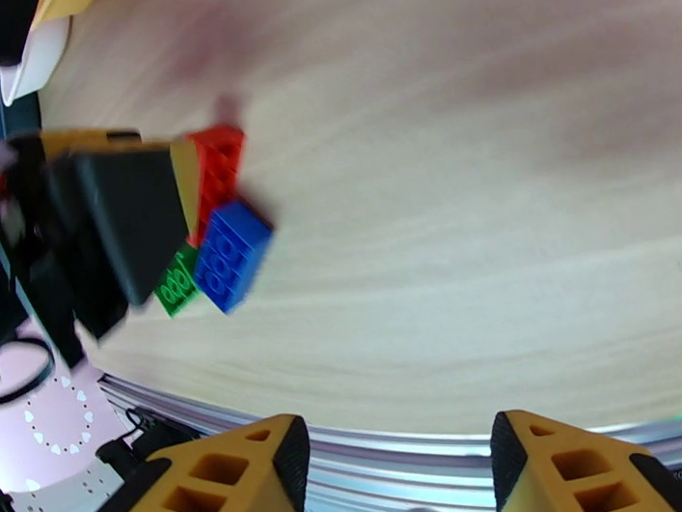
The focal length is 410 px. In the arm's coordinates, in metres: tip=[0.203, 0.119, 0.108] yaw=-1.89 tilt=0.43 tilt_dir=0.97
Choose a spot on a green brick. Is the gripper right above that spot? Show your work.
Green brick: at (176, 289)
Spot straight below the gripper: (493, 267)
Offset right in the picture: about -0.210 m
Offset up in the picture: about -0.050 m
Picture right, in the arm's axes = (cos(yaw), sin(yaw)) = (cos(-1.89), sin(-1.89)) = (-0.314, -0.949)
Picture up, in the arm's axes = (-sin(yaw), cos(yaw)) = (0.949, -0.314)
Move = offset right * picture right + offset up * picture up = -0.210 * (-0.314, -0.949) + (-0.050) * (0.949, -0.314) = (0.018, 0.215) m
New position = tip + move = (0.203, 0.119) + (0.018, 0.215) = (0.221, 0.334) m
Distance to move = sqrt(0.018^2 + 0.215^2) = 0.216 m
Lined up (within 0.02 m)? 0.216 >= 0.02, so no
